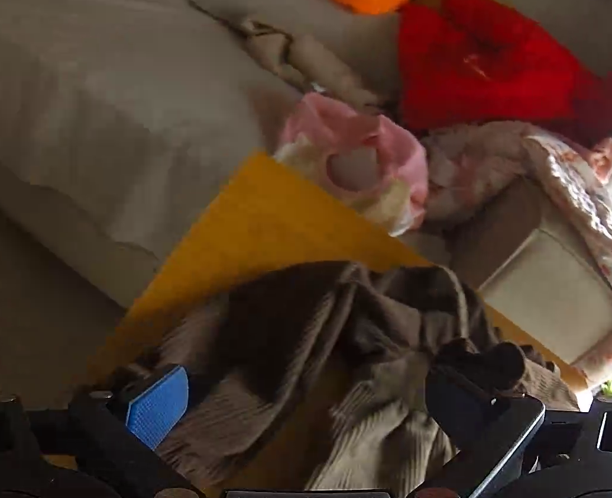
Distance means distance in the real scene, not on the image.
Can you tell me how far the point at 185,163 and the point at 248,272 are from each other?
30.1 cm

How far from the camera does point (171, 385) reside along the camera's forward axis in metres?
0.123

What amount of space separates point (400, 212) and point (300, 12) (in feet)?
2.238

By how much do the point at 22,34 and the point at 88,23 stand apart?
131 millimetres

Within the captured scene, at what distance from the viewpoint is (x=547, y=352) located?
0.547 m

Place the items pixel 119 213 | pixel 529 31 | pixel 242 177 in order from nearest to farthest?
1. pixel 242 177
2. pixel 119 213
3. pixel 529 31

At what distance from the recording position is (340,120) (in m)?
0.653

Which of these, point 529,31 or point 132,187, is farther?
point 529,31

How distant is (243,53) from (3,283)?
66.7cm

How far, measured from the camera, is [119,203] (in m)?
0.614

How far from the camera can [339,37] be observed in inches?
38.84

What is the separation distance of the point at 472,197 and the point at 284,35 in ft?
1.760

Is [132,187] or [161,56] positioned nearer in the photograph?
[132,187]

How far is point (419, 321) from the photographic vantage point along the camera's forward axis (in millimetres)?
317

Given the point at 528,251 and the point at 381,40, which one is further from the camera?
the point at 381,40

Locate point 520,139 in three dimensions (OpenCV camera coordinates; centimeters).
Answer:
(37.8, -19.6, 70.4)

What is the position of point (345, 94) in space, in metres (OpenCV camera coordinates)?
(0.078, -0.310, 0.850)

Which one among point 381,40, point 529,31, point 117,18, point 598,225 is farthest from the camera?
point 381,40

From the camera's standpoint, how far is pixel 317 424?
248mm

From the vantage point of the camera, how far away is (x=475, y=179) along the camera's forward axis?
70.3cm

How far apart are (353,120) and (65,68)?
44.1cm

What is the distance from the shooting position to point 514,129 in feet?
2.515

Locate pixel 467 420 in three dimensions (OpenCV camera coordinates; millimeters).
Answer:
(45, 47, 111)
